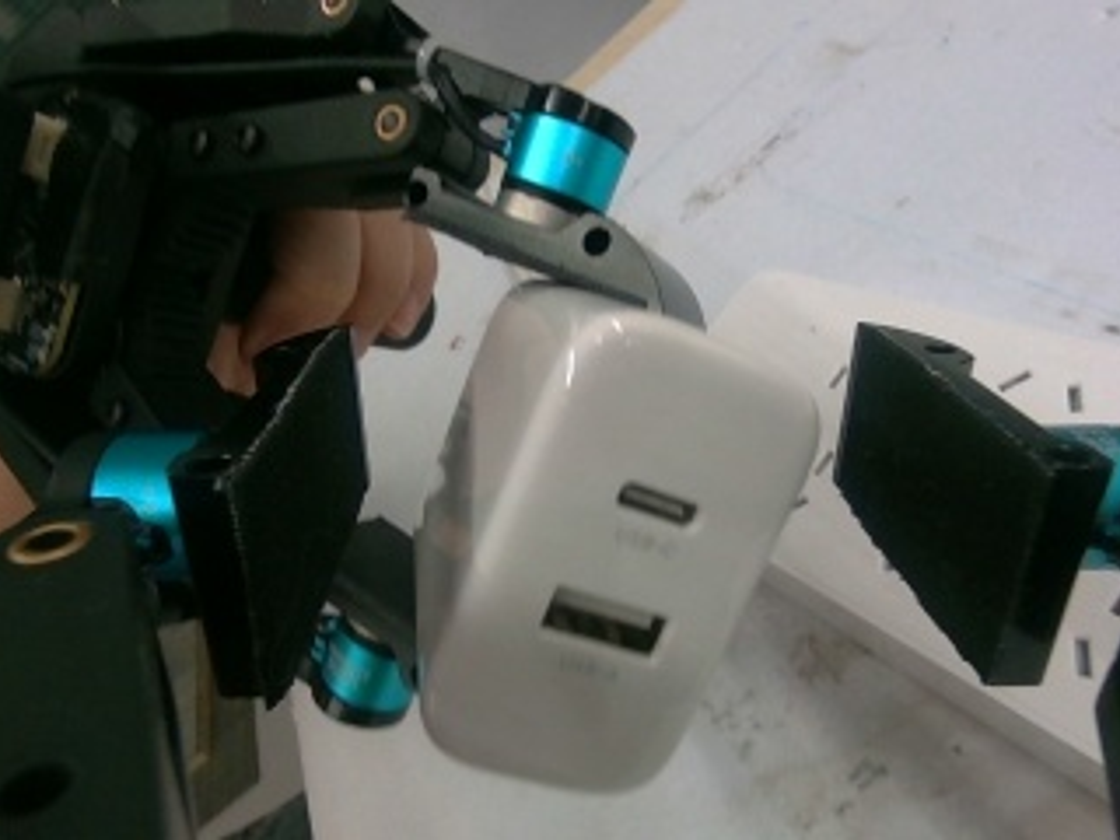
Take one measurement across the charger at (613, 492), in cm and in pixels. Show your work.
Physical span ≈ 4.0 cm
Edge pixels: (511, 775), (676, 321)
Apparent span = √((676 - 511)² + (775 - 321)²) = 483 px
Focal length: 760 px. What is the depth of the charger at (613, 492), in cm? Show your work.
Distance from the camera = focal length · physical span / apparent span = 760 · 4.0 / 483 = 6.3 cm
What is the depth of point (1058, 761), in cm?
15.2
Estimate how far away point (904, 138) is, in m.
0.298
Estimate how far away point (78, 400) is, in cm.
11.8
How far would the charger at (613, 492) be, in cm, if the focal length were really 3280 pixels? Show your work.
Distance from the camera = focal length · physical span / apparent span = 3280 · 4.0 / 483 = 27.2 cm
